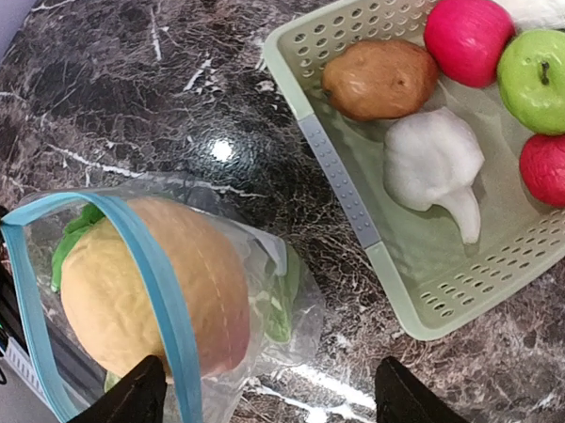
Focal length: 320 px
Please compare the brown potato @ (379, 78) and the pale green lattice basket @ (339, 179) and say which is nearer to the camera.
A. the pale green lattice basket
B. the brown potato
A
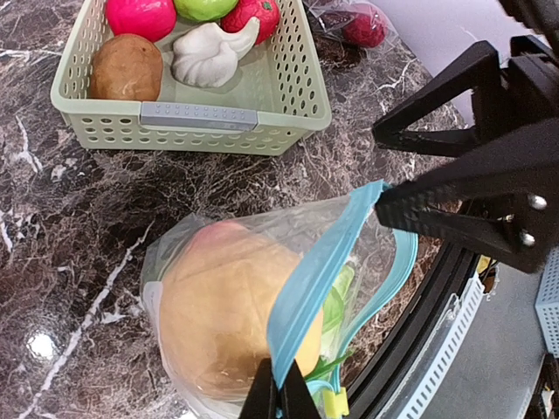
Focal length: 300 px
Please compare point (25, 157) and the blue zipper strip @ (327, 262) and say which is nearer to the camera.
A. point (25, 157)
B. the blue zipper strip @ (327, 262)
B
